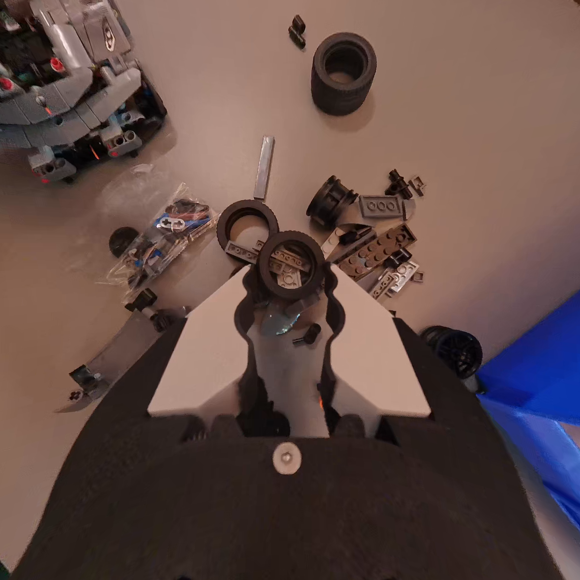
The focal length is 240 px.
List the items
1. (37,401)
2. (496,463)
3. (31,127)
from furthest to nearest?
(37,401) > (31,127) > (496,463)

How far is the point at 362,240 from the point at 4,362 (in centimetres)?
26.9

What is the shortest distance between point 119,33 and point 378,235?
0.205m

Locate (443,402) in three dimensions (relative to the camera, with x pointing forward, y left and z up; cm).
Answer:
(6.4, -4.0, -3.0)

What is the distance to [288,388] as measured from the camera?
17.2cm

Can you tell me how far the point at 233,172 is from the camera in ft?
0.598

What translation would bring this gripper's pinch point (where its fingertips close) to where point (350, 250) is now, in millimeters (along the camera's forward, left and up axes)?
(19, -42, 13)

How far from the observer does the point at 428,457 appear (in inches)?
2.09

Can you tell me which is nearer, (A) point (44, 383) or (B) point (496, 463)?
(B) point (496, 463)

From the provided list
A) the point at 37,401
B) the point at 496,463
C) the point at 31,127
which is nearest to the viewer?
the point at 496,463

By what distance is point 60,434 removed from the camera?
170 mm

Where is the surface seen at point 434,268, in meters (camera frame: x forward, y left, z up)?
(0.176, -0.105, 0.015)

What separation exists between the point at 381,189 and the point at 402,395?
159 millimetres

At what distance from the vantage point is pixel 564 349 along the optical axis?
0.133m

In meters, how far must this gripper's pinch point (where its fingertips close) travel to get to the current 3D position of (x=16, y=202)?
0.212

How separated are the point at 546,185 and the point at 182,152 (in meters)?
0.271

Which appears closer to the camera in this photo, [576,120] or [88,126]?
[88,126]

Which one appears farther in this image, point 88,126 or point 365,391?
point 88,126

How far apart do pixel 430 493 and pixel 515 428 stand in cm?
13.3

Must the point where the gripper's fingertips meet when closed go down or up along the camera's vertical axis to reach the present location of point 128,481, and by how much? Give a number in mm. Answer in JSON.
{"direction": "down", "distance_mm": 51}

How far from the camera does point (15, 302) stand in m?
0.176

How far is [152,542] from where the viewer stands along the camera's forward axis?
0.039m

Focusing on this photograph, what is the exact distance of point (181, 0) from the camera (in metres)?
0.190

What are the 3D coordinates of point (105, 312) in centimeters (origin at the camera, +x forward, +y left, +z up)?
(17.6, 13.3, -1.6)

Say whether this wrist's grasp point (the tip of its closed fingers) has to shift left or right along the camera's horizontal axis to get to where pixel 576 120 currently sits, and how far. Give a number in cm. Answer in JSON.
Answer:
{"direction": "right", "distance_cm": 21.4}

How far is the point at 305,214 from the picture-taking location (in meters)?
0.165

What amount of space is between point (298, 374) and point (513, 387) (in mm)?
123
